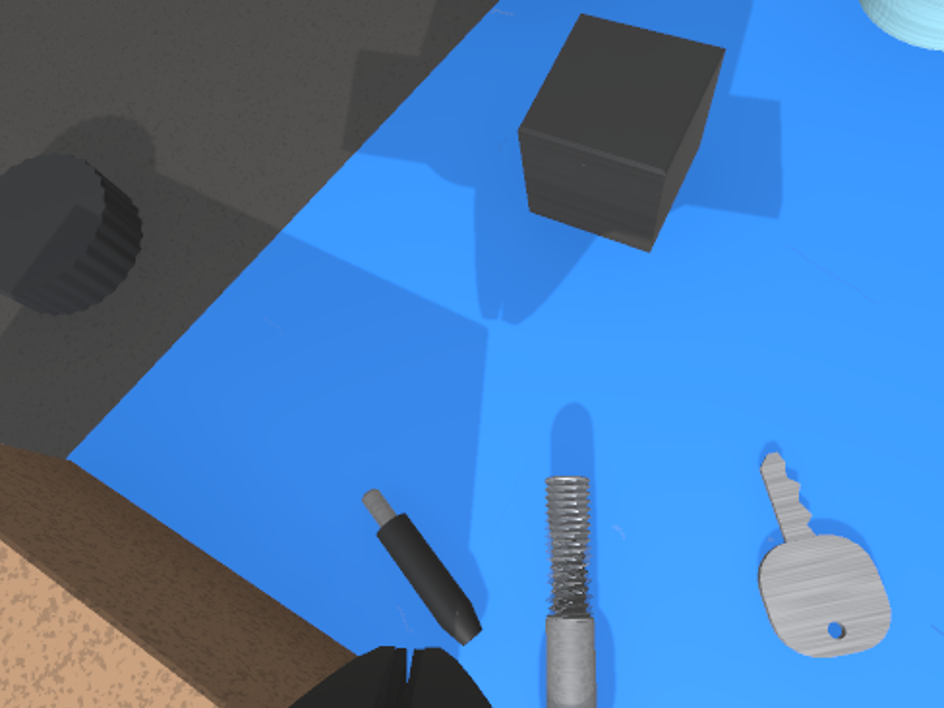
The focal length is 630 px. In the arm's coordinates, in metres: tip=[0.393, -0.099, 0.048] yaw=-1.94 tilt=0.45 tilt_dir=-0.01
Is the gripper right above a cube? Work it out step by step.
Cube: pixel (618, 128)
Spot straight below the gripper: (465, 641)
Error right in the image ≈ 0.042 m
Error up in the image ≈ 0.122 m
Image right, in the arm's axes = (cos(yaw), sin(yaw)) = (cos(-1.94), sin(-1.94)) = (-0.361, -0.933)
Image up, in the arm's axes = (-sin(yaw), cos(yaw)) = (0.933, -0.361)
Move = error right · image right + error up · image up = 0.042 · (-0.361, -0.933) + 0.122 · (0.933, -0.361) = (0.099, -0.083) m
Goal = tip + move = (0.393, -0.099) + (0.099, -0.083) = (0.492, -0.182) m
Distance to move = √(0.099² + (-0.083)²) = 0.129 m
Lined up (within 0.02 m)? 0.129 ≥ 0.02, so no
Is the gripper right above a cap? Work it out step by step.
Cap: pixel (53, 235)
Spot straight below the gripper: (465, 641)
Error right in the image ≈ -0.134 m
Error up in the image ≈ 0.120 m
Image right, in the arm's axes = (cos(yaw), sin(yaw)) = (cos(-1.94), sin(-1.94)) = (-0.361, -0.933)
Image up, in the arm's axes = (-sin(yaw), cos(yaw)) = (0.933, -0.361)
Move = error right · image right + error up · image up = -0.134 · (-0.361, -0.933) + 0.120 · (0.933, -0.361) = (0.160, 0.082) m
Goal = tip + move = (0.393, -0.099) + (0.160, 0.082) = (0.553, -0.017) m
Distance to move = √(0.160² + 0.082²) = 0.180 m
Lined up (within 0.02 m)? 0.180 ≥ 0.02, so no
